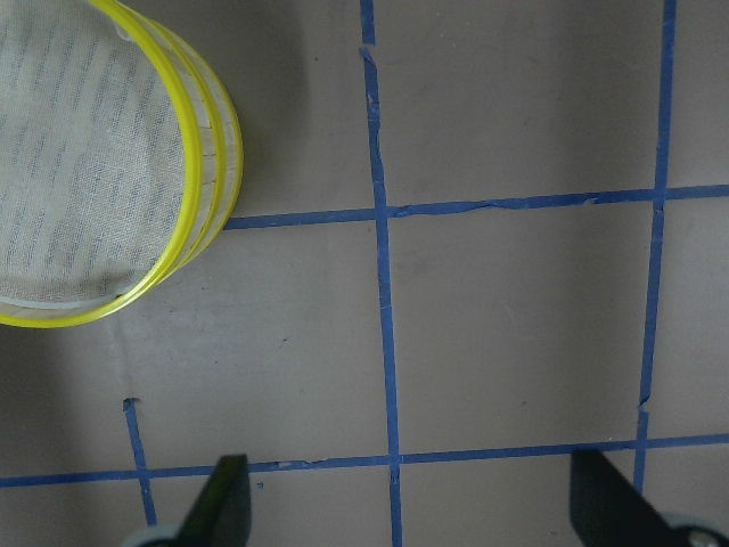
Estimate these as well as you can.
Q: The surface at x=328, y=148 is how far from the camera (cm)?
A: 43.8 cm.
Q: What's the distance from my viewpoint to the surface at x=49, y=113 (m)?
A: 0.344 m.
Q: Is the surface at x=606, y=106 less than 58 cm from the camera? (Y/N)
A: Y.
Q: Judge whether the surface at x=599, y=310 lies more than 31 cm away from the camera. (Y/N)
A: Y.
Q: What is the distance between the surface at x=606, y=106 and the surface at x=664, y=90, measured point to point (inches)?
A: 1.9 in.
